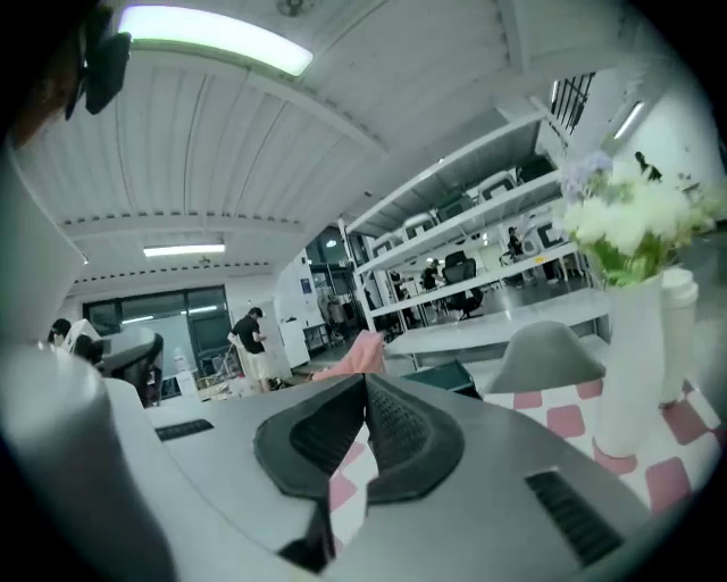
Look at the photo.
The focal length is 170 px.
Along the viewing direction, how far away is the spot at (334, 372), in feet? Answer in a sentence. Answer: The spot at (334, 372) appears at a camera distance of 5.3 ft.
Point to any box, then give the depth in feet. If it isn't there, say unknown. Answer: (445, 375), 1.3 ft
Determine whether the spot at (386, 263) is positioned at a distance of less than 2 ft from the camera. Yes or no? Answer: no
